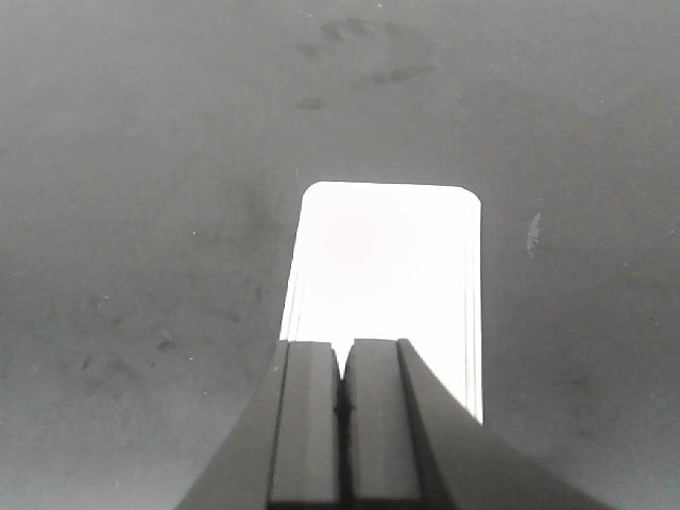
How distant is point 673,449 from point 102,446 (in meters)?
0.383

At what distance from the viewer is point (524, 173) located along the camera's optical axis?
0.446 m

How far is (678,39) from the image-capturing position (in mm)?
501

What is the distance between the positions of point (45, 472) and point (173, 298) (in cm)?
14.6

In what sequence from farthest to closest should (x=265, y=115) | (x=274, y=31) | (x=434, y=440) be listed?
(x=274, y=31) > (x=265, y=115) > (x=434, y=440)

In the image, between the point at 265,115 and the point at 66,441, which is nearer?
the point at 66,441

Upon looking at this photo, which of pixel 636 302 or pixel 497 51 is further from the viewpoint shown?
pixel 497 51

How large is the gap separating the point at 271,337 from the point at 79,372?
0.481 ft

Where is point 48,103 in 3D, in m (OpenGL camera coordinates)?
(-0.293, 0.135, -0.536)

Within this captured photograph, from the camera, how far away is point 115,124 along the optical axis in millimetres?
516

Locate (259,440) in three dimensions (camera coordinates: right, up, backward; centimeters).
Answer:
(-1.2, -3.2, -8.2)

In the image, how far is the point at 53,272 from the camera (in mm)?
442

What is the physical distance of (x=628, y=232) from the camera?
1.357ft

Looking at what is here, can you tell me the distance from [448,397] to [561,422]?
30.8 centimetres

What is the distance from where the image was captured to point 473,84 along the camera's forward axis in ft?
1.634

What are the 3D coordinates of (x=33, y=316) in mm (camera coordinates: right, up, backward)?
(-244, -63, -425)

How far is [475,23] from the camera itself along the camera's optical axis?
53.5cm

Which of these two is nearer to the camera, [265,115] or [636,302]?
[636,302]

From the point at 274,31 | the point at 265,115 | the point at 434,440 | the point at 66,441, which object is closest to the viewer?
the point at 434,440

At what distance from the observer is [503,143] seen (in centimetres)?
46.3

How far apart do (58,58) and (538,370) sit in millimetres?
558

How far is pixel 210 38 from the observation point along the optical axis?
56.5cm

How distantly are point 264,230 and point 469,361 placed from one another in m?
0.196
